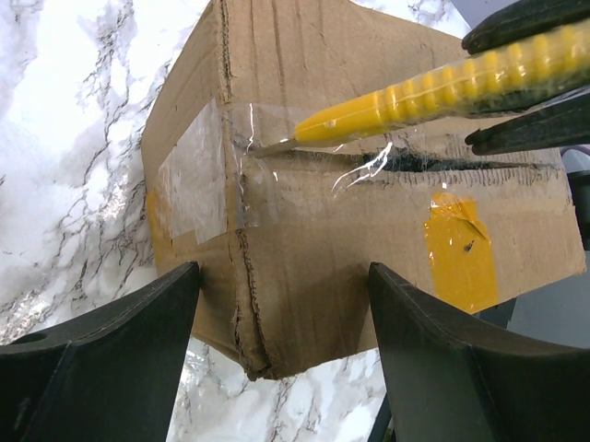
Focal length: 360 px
**Question:** Is the box at (286, 230) inside 1 cm of the manipulator's finger tips? Write 1 for yes and 0 for no.
**Answer:** 0

**Question:** how far forward must the claw go to be level with the yellow sticker at (457, 239)
In centimeters, please.
**Answer:** Looking down the gripper's axis, the fingertips are behind the yellow sticker at (457, 239) by 3.1 cm.

**Question:** Work out how far left or right the yellow sticker at (457, 239) is from the claw. In centimeters, please.
**Answer:** The left/right gap between the gripper fingers and the yellow sticker at (457, 239) measures 8.8 cm to the right.

